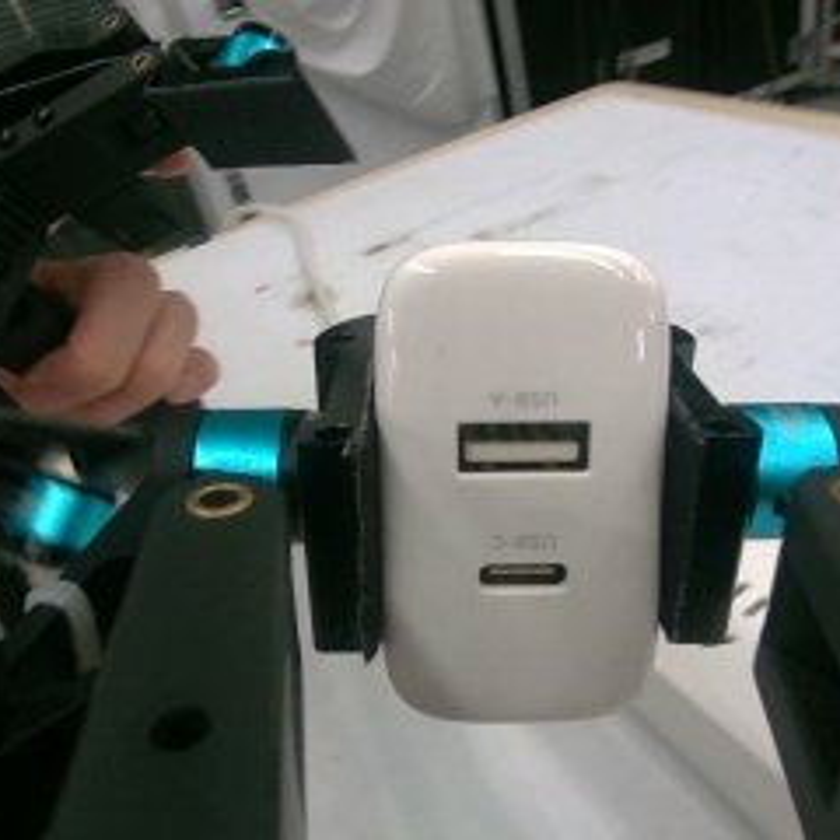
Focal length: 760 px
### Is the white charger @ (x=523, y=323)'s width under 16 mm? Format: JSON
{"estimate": false}

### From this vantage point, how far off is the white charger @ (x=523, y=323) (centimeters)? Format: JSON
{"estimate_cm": 9.1}

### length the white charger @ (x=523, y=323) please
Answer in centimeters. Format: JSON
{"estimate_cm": 5.8}

